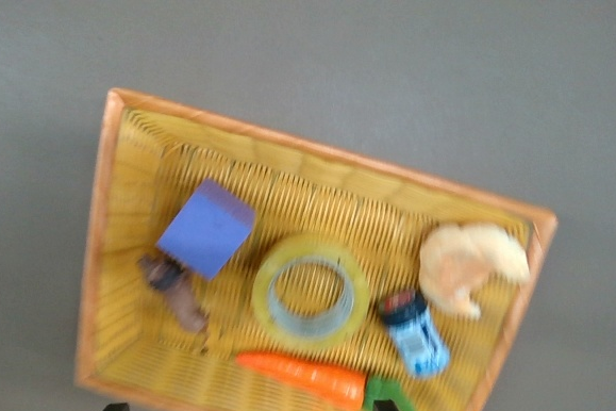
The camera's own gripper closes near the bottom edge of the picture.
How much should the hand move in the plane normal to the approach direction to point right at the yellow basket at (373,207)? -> right 10.6 cm / up 8.0 cm
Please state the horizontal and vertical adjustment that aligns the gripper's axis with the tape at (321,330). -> right 5.4 cm / down 4.1 cm
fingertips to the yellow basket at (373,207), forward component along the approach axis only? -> approx. 25.3 cm
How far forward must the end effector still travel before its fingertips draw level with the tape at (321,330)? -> approx. 24.2 cm
